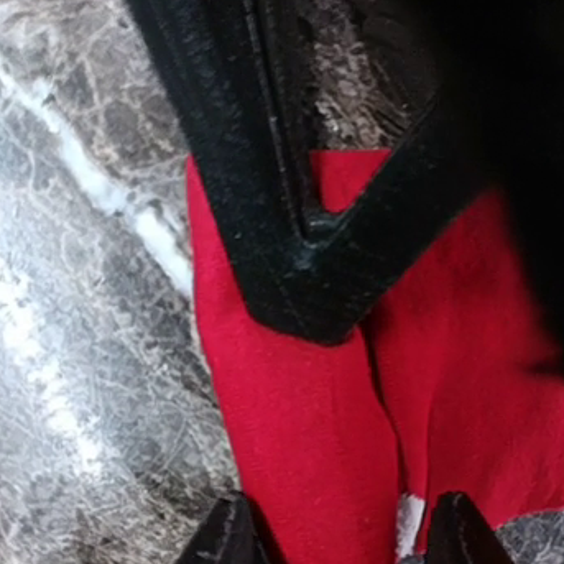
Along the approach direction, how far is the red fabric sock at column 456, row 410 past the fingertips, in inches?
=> I'd say 1 inch.
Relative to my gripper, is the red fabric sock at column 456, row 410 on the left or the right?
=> My answer: right.
